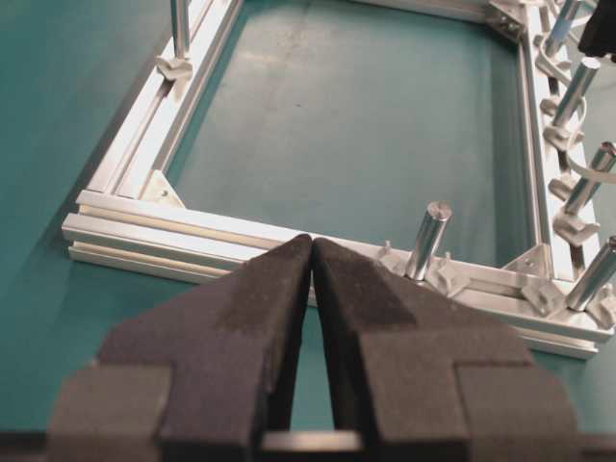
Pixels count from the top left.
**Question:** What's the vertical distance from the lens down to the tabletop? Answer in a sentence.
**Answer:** The camera is at 30.0 cm.

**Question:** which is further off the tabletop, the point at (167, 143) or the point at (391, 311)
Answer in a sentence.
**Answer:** The point at (391, 311) is higher.

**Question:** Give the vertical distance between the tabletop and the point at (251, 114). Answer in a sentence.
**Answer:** Its height is 0.0 cm.

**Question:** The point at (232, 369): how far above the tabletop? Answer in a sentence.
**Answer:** It's 24.3 cm up.

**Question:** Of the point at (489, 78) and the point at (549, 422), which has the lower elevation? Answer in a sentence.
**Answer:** The point at (489, 78) is lower.

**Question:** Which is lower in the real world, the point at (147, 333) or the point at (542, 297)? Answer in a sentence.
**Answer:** It's the point at (542, 297).

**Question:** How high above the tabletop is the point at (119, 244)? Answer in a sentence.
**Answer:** Its height is 1.9 cm.

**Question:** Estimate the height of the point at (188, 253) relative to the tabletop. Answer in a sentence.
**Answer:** It's 2.2 cm up.

